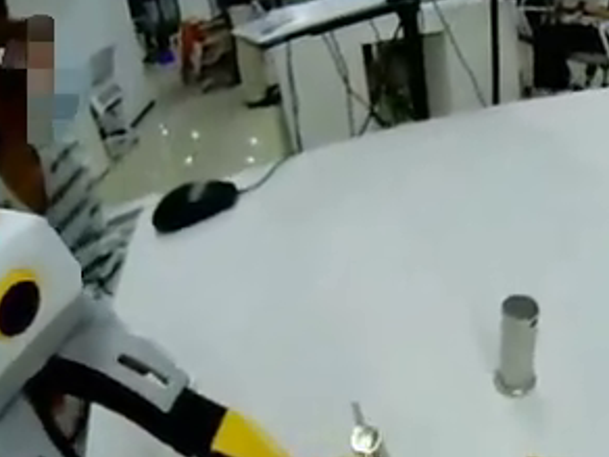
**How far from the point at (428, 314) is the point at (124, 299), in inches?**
11.8in

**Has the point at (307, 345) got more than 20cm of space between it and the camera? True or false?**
true

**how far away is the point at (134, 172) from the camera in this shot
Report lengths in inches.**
122.1in

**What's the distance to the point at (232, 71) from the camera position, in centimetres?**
441.4cm

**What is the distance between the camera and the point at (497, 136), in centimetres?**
50.4cm

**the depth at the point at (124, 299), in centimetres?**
42.1cm

